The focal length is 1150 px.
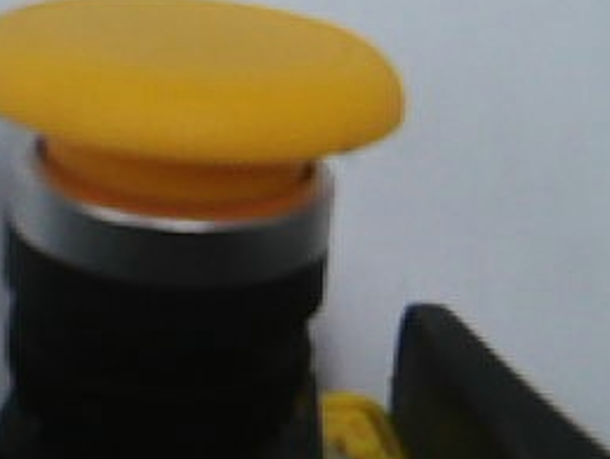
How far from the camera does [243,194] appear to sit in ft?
0.320

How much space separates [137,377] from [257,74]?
0.093ft

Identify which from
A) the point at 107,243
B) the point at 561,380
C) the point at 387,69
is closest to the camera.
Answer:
the point at 107,243

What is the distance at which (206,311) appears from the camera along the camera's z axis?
96 millimetres

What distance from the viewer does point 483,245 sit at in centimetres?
16.2

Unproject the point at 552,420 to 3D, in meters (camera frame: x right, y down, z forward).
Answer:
(0.019, 0.015, 0.097)

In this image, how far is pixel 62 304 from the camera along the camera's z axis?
0.095m

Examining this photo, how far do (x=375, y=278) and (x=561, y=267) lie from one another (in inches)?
1.06

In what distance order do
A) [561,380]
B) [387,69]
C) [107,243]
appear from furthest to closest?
1. [561,380]
2. [387,69]
3. [107,243]

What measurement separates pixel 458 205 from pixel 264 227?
0.225 ft

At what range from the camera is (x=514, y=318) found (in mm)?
164

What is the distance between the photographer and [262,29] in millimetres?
129

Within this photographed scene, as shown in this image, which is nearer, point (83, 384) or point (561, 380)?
point (83, 384)

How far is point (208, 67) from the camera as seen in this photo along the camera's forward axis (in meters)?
0.101

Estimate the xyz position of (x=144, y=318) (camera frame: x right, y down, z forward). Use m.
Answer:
(-0.013, 0.007, 0.095)

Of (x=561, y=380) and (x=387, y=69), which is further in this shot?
(x=561, y=380)

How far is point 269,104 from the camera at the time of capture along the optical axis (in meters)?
0.096

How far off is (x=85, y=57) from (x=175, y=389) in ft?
0.096

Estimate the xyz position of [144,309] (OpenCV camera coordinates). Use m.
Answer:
(-0.013, 0.007, 0.094)

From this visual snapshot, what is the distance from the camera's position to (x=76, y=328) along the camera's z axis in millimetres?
95
